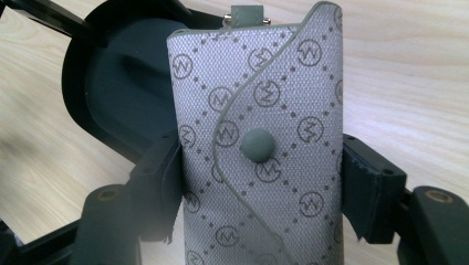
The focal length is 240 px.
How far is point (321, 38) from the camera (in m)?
0.071
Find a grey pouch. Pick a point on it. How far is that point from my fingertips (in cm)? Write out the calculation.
Where the fingertips would meet: at (253, 146), depth ≈ 11.2 cm
Grey pouch: at (260, 137), depth ≈ 7.4 cm
Ahead = object depth − fingertip depth = 7.4 − 11.2 = -3.8 cm
Right of the fingertips ≈ -0.1 cm
Down from the fingertips ≈ -0.5 cm
Straight-line distance = √(ahead² + right² + down²) = √((-3.8)² + (-0.1)² + (-0.5)²) = 3.8 cm
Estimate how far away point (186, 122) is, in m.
0.080
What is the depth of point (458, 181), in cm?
16.4
